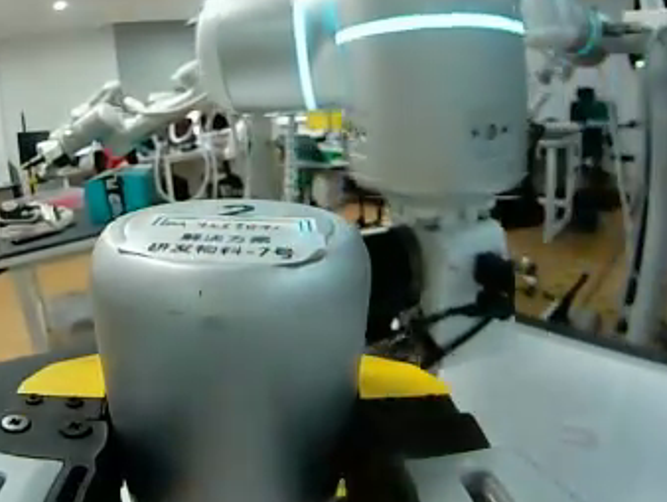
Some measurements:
1. Which object has the greater depth, the point at 533,406 or the grey inspection probe at 227,323?
1: the point at 533,406
2: the grey inspection probe at 227,323
1
2. Could you estimate how far the point at 518,87 is from the camera?
1: 6.5 centimetres
2: 10.5 centimetres
3: 27.3 centimetres
4: 16.9 centimetres
4
3. How much is the distance from the point at 498,56 to the grey inspection probe at 227,323?
1: 23.3 centimetres
2: 16.1 centimetres
2
